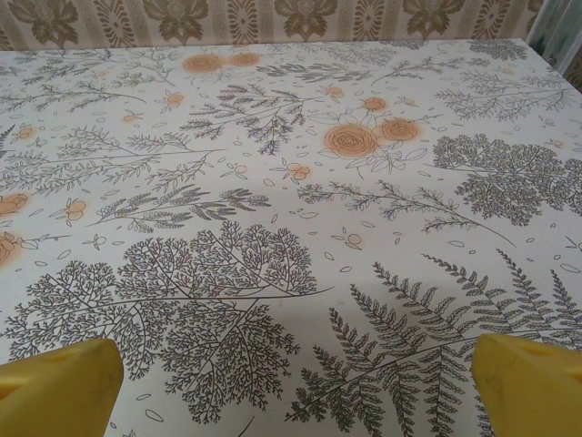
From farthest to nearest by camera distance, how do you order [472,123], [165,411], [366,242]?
1. [472,123]
2. [366,242]
3. [165,411]

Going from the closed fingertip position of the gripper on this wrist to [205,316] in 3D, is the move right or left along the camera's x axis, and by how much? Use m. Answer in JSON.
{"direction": "left", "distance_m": 0.045}

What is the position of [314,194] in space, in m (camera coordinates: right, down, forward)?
(0.013, -0.016, 0.232)

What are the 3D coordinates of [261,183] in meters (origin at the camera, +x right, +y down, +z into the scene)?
(-0.022, -0.023, 0.239)

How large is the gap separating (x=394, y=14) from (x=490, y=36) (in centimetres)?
12.5

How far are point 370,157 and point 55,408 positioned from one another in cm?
22.8

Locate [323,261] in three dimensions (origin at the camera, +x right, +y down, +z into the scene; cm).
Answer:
(1.6, 2.4, 19.8)

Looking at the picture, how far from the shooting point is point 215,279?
0.625 feet

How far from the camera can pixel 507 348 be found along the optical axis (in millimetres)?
80

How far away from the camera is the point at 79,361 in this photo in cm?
7.7

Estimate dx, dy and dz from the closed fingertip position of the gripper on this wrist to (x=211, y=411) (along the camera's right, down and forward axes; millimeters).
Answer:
(-36, 46, 56)

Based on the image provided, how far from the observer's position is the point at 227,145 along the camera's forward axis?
0.871 feet

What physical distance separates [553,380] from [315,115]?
0.255 meters

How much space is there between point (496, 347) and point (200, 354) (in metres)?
0.127

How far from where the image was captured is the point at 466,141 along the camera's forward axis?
10.55 inches

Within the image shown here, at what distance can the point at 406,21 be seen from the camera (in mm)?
405

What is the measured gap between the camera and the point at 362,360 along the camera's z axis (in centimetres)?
16.3

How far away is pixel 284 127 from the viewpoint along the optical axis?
0.919 ft

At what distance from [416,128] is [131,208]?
0.216 m

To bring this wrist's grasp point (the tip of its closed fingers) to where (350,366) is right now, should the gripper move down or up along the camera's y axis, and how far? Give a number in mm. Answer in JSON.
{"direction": "down", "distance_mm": 32}

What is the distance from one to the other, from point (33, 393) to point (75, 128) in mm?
271

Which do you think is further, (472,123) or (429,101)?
(429,101)

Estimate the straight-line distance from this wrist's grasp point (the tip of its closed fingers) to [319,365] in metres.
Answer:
0.076

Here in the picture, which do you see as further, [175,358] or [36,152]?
[36,152]

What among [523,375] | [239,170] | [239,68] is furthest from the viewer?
[239,68]

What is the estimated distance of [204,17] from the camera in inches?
15.43
